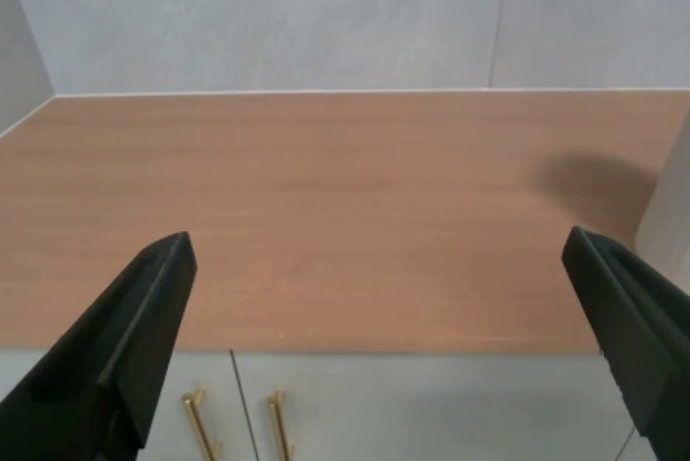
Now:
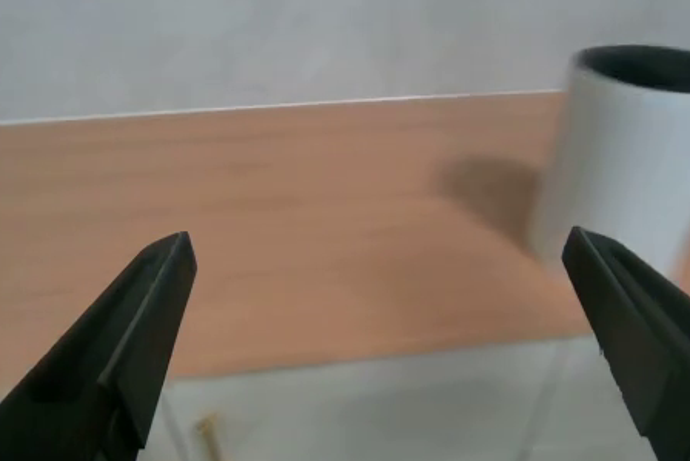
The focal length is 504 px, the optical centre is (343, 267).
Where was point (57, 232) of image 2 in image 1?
[150, 199]
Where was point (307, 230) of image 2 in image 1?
[391, 216]
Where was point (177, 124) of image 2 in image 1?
[271, 104]
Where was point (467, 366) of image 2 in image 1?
[551, 375]
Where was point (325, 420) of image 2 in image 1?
[392, 413]
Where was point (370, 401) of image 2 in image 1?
[441, 399]
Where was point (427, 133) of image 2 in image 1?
[526, 126]
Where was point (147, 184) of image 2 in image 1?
[237, 160]
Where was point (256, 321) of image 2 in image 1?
[331, 303]
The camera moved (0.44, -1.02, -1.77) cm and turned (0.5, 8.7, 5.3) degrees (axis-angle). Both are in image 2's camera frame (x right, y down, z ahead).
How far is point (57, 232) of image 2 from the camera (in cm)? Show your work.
Match in image 1: (150, 199)
Lens distortion: small
Corrected for the turn = (150, 199) rotated by (-0.5, -8.7, -5.3) degrees = (51, 222)
Parallax in y = 222 - 232 = -10 px
Pixels from centre = 222 - 267 = -45 px
Depth = (focal length * move down - pixels from centre * move ahead) / parallax = (504 * (-1.02) - (-45) * (-1.77)) / (-10) = (-514.08 - 79.65) / (-10) = -593.73 / (-10) = 59.4 cm
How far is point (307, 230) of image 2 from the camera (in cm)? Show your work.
Match in image 1: (391, 216)
Lens distortion: small
Corrected for the turn = (391, 216) rotated by (-0.5, -8.7, -5.3) degrees = (310, 220)
Parallax in y = 220 - 230 = -10 px
Pixels from centre = 220 - 267 = -47 px
Depth = (focal length * move down - pixels from centre * move ahead) / parallax = (504 * (-1.02) - (-47) * (-1.77)) / (-10) = (-514.08 - 83.19) / (-10) = -597.27 / (-10) = 59.7 cm
